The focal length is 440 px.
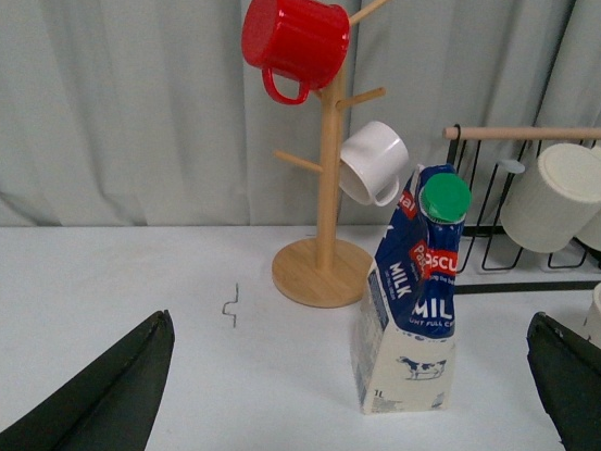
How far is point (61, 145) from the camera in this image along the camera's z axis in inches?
20.19

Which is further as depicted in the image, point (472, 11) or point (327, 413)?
point (472, 11)

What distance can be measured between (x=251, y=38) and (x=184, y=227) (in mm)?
335

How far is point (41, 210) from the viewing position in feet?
1.94

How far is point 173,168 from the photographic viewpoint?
540mm

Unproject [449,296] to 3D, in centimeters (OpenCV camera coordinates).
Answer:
(9.7, 4.6, 28.1)

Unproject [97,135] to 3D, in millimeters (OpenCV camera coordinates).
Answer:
(-243, -108, 517)

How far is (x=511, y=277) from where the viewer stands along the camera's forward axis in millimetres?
527

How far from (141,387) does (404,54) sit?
460mm

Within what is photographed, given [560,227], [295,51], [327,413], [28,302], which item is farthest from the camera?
[28,302]

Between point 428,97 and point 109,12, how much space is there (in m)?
0.35

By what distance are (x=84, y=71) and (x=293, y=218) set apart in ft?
1.02

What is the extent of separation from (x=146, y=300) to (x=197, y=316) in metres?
0.07

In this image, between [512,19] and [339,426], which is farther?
[512,19]

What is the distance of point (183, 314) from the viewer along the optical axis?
0.47 m

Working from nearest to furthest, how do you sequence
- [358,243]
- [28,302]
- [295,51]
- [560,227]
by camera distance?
[295,51]
[560,227]
[28,302]
[358,243]

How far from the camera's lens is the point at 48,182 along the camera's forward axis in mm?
548

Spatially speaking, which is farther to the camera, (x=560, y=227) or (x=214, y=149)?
(x=214, y=149)

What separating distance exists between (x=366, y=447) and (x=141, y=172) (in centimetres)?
40.0

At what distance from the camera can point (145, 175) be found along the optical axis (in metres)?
0.54

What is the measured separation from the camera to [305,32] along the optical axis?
1.092ft

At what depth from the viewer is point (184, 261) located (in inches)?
21.69

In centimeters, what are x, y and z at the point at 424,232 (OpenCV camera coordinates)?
(8.0, 0.4, 28.0)
